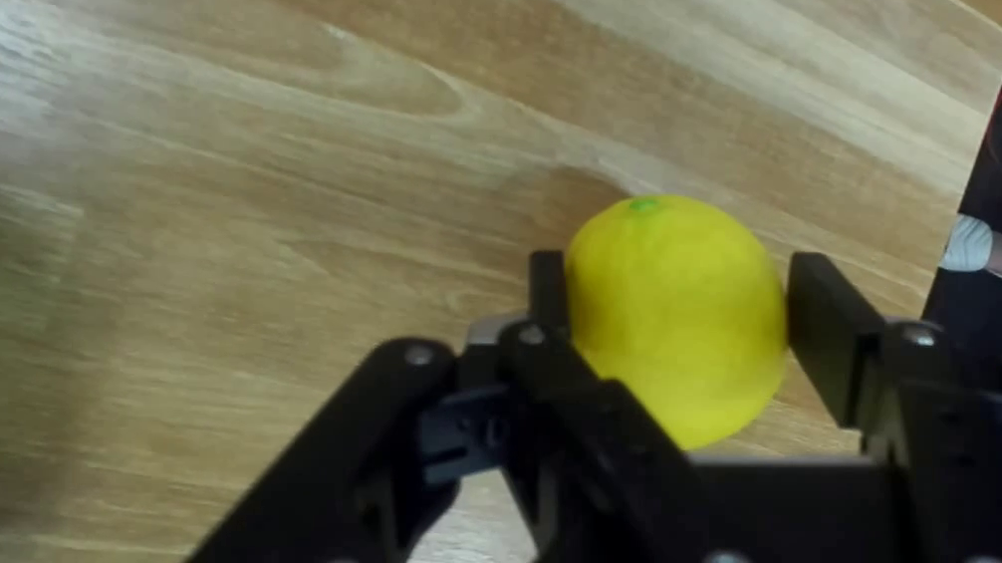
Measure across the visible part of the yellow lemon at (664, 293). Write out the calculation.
True span ≈ 5.3 cm
Endpoints: (585, 224), (774, 391)
Span in the image = √((774 − 585)² + (391 − 224)²) = 252 px
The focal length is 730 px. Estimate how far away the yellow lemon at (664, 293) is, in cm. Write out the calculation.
Depth = focal length × true span ÷ span in the image = 730 × 5.3 ÷ 252 = 15.4 cm
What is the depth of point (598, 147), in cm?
18.9
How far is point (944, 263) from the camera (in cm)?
125.0
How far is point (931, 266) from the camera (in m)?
0.234
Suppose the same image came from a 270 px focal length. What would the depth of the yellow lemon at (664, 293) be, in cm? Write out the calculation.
Depth = focal length × true span ÷ span in the image = 270 × 5.3 ÷ 252 = 5.7 cm
